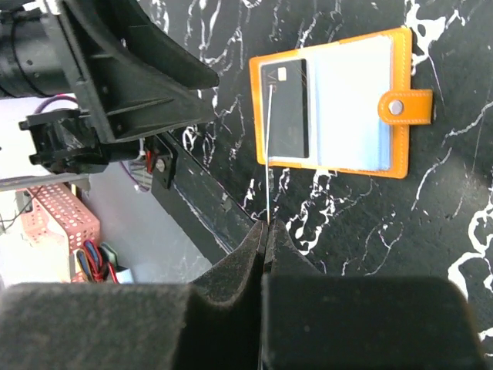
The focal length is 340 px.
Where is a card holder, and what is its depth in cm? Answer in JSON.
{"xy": [338, 107], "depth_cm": 26.6}
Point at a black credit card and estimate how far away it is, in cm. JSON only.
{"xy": [283, 75], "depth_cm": 29.9}
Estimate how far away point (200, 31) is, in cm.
38.5
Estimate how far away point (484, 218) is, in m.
0.217
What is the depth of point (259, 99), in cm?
32.6
